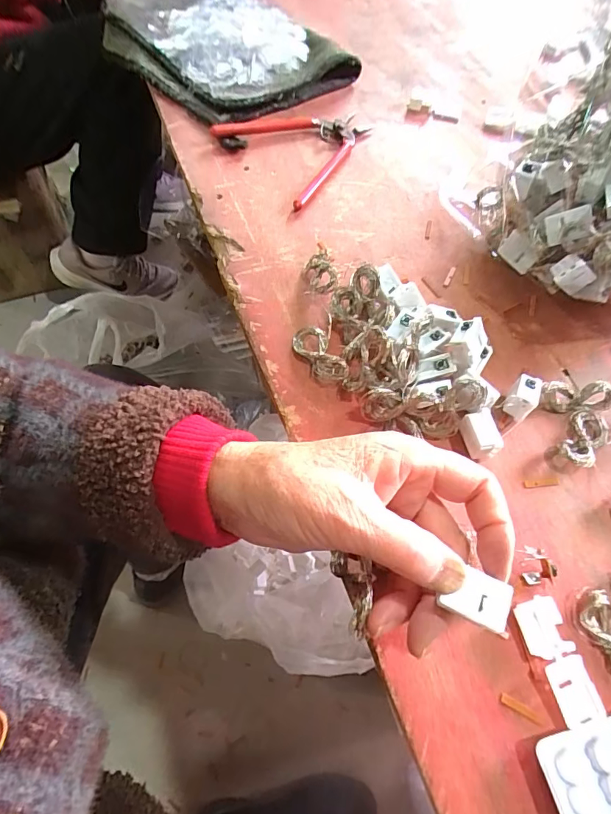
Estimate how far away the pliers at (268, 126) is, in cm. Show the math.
Edges: (213, 125), (302, 209)
Physical span across the line of sight ≈ 11.4 cm
Span in pixels = sqrt((302 - 213)^2 + (209 - 125)^2) = 122 px
Focal length ≈ 440 px
Depth = focal length * physical span / span in pixels = 440 * 11.4 / 122 = 41.1 cm
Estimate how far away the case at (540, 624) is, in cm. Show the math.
Edges: (530, 599), (557, 659)
Physical span across the line of sight ≈ 3.3 cm
Span in pixels = sqrt((557 - 530)^2 + (659 - 599)^2) = 66 px
Depth = focal length * physical span / span in pixels = 440 * 3.3 / 66 = 22.0 cm
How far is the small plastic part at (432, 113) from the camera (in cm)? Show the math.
Edges: (406, 109), (458, 118)
Physical span across the line of sight ≈ 5.7 cm
Span in pixels = sqrt((458 - 406)^2 + (118 - 109)^2) = 53 px
Depth = focal length * physical span / span in pixels = 440 * 5.7 / 53 = 47.3 cm
